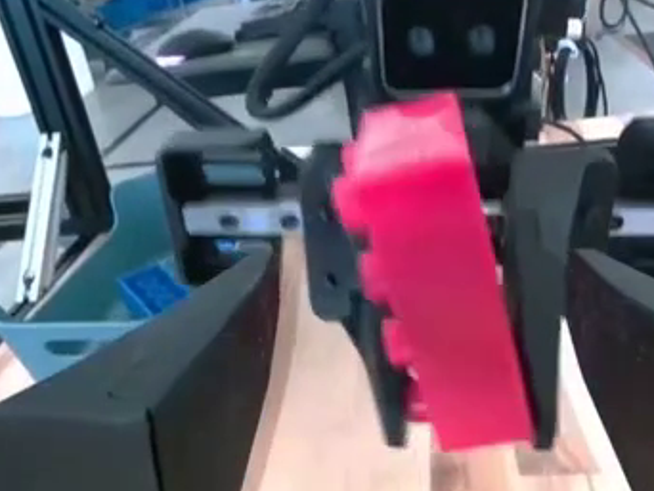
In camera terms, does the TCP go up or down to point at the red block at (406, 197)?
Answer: Shift up.
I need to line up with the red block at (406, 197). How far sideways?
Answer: Probably 0.4cm to the left.
